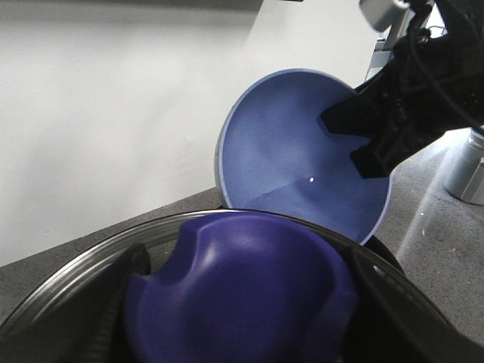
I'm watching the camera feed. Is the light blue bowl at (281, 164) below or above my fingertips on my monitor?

above

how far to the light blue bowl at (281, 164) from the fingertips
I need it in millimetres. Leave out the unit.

214

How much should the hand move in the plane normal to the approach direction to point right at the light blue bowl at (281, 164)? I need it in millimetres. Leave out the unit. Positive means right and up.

[37, -40]

